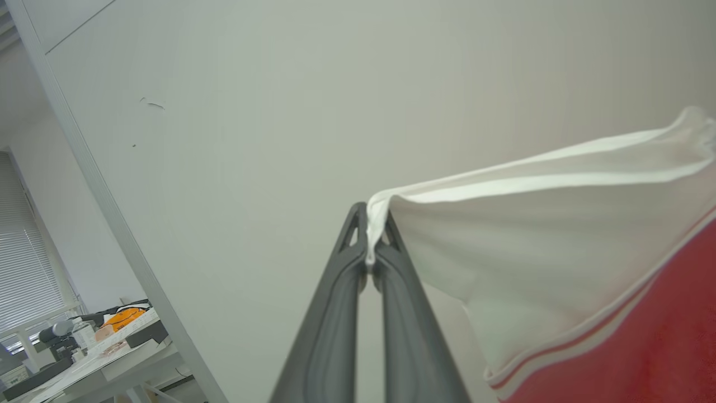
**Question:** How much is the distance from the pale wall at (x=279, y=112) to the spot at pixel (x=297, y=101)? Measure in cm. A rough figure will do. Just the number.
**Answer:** 3

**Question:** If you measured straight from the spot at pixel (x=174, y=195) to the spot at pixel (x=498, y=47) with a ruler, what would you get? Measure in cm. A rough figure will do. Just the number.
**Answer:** 51

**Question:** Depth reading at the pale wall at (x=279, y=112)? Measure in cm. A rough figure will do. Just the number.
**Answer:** 37

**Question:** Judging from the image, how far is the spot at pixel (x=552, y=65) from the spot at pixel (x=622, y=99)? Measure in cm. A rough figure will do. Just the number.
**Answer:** 13

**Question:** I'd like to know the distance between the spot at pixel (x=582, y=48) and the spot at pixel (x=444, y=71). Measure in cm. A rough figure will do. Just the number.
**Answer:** 20

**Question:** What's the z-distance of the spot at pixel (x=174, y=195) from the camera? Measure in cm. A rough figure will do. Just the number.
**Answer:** 41

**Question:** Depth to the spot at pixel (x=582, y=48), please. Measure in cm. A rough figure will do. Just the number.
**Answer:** 37

